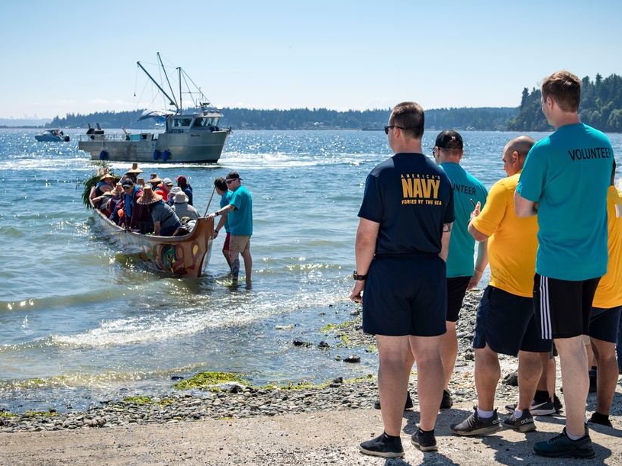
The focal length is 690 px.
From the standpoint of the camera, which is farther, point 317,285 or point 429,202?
point 317,285

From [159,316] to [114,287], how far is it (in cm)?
233

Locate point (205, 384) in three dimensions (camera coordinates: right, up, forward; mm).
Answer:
(-1092, -1576, 7182)

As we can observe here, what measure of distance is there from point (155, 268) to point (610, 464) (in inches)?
425

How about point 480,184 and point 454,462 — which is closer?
point 454,462

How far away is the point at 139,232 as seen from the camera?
45.3ft

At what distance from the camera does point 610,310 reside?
4.38 metres

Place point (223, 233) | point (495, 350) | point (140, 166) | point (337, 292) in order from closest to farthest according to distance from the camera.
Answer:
point (495, 350) < point (337, 292) < point (223, 233) < point (140, 166)

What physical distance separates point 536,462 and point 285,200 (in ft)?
84.9

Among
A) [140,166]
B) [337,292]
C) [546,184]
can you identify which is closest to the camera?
[546,184]

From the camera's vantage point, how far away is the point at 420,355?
12.9ft

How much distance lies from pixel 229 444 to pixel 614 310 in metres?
2.63

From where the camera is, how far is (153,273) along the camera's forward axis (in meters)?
13.4

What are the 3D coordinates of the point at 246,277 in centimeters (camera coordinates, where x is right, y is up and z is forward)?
(-118, -81, 1262)

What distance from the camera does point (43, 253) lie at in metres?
16.5

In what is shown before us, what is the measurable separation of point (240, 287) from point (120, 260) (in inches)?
140

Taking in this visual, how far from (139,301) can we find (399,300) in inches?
330

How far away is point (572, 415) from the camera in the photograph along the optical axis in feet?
12.5

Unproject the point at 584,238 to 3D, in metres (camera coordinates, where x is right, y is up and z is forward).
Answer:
(1.45, -0.03, 3.64)

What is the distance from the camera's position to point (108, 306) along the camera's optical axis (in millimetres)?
11281

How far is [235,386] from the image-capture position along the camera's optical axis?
268 inches

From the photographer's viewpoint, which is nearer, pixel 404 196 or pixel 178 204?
pixel 404 196

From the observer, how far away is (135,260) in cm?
1414
